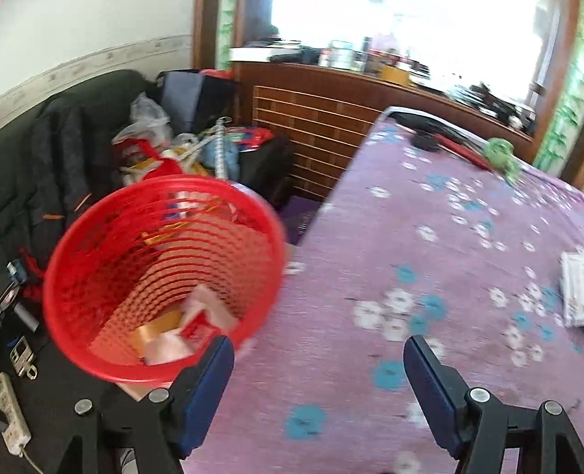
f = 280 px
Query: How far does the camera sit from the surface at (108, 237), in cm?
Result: 24.3cm
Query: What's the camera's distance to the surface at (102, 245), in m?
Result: 0.237m
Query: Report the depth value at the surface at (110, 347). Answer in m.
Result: 0.221m
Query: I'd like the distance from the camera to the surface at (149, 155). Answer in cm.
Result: 79.1cm
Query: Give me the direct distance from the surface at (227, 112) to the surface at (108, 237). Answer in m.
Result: 1.073m
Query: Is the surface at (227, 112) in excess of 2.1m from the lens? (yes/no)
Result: No
